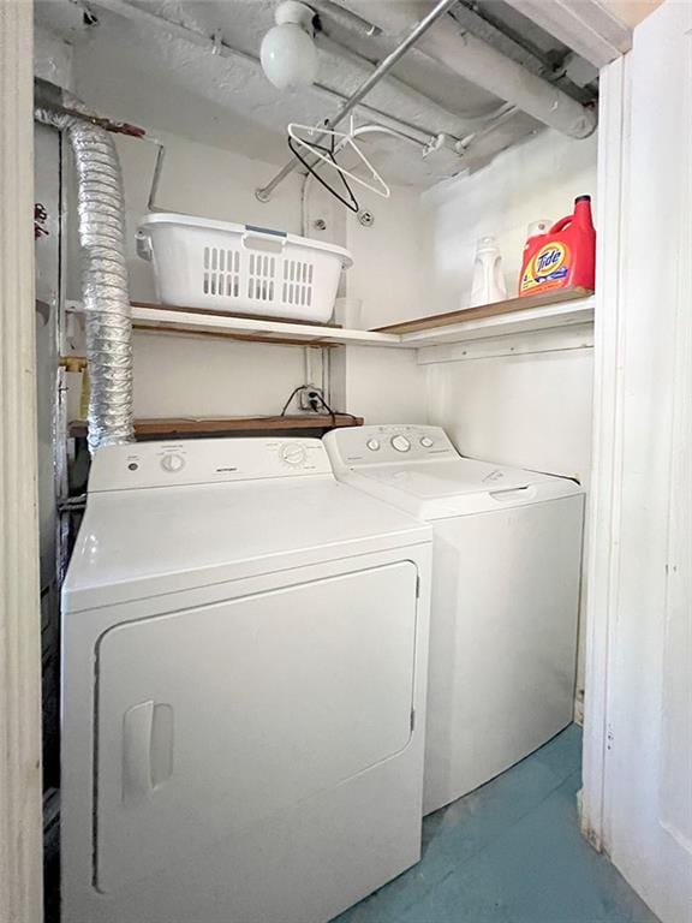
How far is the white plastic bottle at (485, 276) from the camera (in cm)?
177.7
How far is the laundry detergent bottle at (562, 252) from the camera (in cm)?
138.3
